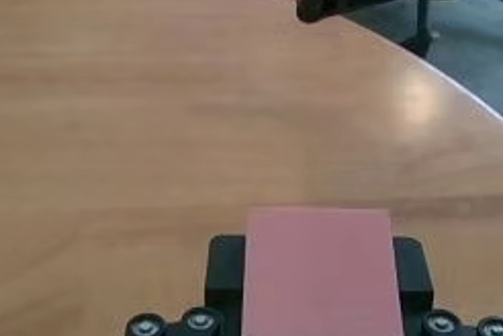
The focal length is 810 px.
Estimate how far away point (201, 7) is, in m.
0.478
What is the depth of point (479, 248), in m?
0.349
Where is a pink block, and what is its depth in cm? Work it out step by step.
Position in the image: (322, 308)
Endpoints: (244, 307), (399, 307)
Size in the image = 399 - 244 = 155 px
Actual size: about 2.8 cm
Depth = focal length * actual size / size in the image = 810 * 2.8 / 155 = 14.6 cm
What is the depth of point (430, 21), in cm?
175.6
